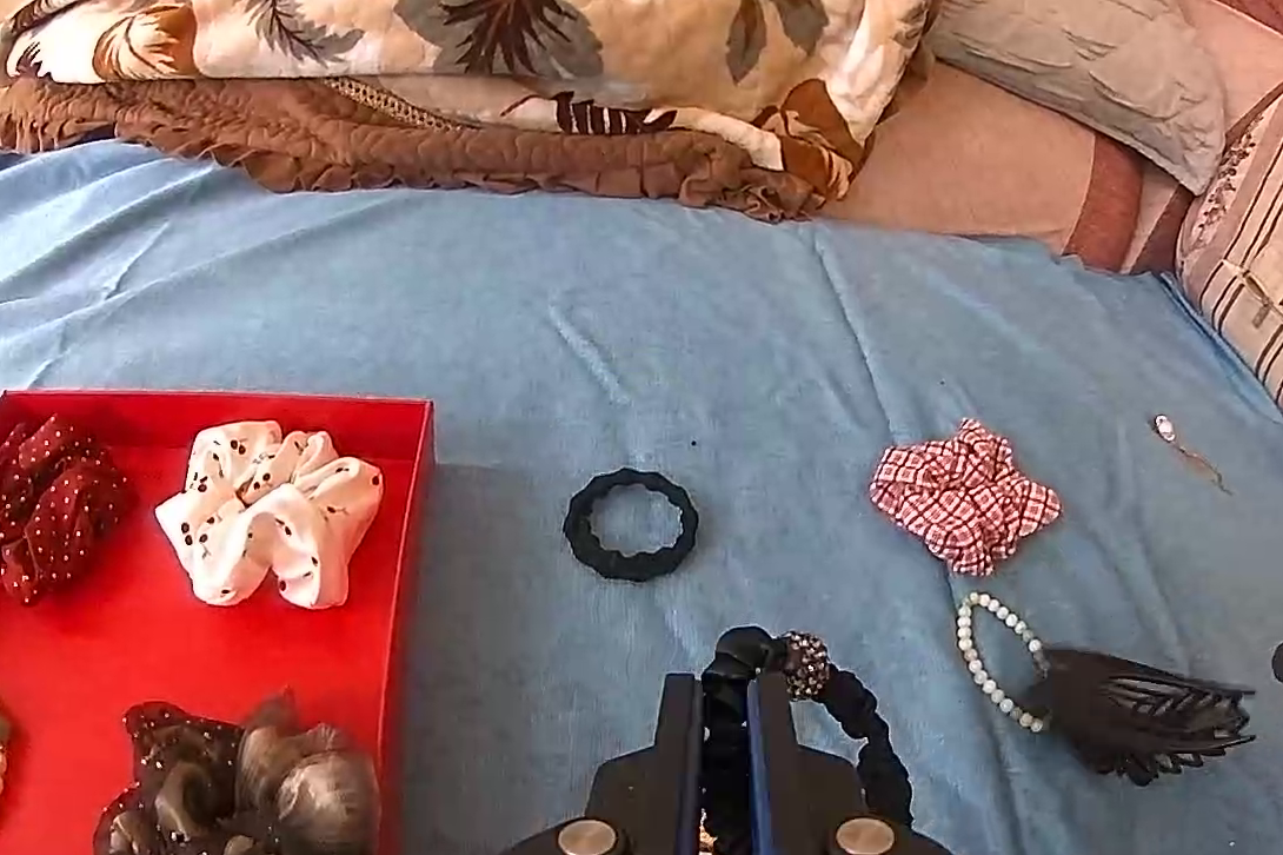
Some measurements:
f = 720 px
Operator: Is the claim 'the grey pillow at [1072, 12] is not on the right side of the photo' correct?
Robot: no
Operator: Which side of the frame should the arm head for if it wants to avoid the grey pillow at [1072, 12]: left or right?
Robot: left
